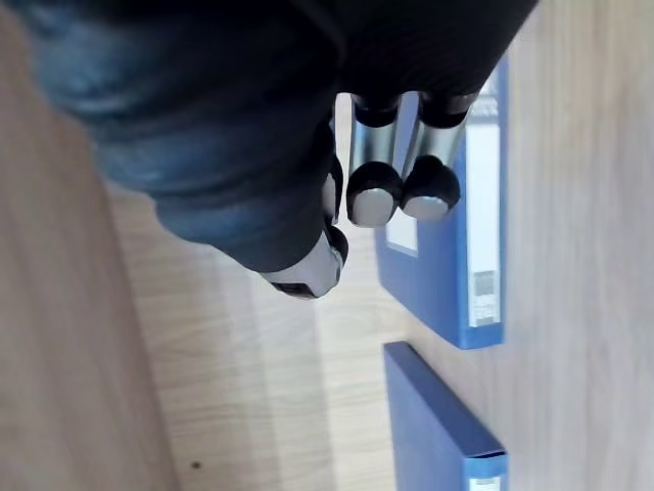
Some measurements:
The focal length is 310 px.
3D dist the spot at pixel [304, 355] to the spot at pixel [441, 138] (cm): 39
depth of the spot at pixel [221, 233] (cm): 7
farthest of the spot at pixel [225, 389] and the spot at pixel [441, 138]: spot at pixel [225, 389]
